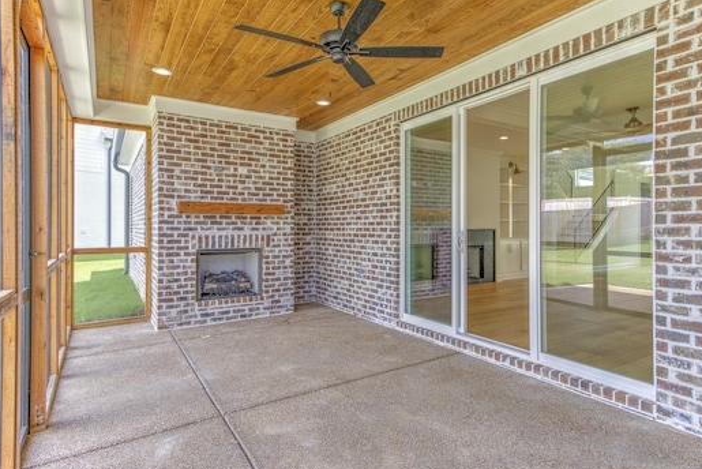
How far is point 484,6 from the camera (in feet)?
9.03

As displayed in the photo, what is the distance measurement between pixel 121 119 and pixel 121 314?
7.87ft

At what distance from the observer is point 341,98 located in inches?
188

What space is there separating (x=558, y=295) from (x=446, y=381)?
44.8 inches

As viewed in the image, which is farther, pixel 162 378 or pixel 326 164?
pixel 326 164

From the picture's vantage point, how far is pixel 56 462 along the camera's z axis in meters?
2.18

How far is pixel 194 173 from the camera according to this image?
500 cm

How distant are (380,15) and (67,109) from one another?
139 inches

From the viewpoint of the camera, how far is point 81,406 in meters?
2.81

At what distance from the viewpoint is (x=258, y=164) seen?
5412mm

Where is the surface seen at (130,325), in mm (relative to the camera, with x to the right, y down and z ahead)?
(-2639, 1081, 5052)

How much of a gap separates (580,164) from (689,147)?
0.87 meters

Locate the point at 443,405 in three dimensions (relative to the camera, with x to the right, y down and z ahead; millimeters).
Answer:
(620, 1135, 2750)

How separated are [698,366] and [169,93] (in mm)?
5198

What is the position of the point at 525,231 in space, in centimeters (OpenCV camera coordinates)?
(337, -7, 783)

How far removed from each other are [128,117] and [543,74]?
4.70 m

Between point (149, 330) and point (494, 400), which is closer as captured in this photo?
point (494, 400)

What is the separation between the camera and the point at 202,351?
400cm

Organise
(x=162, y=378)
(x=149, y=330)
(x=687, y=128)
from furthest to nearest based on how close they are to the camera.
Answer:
(x=149, y=330) → (x=162, y=378) → (x=687, y=128)

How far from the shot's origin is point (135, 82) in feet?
14.3

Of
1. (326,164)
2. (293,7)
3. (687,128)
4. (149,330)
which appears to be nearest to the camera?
(687,128)

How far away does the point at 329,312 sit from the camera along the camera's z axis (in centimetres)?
560

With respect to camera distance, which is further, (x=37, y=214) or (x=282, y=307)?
(x=282, y=307)
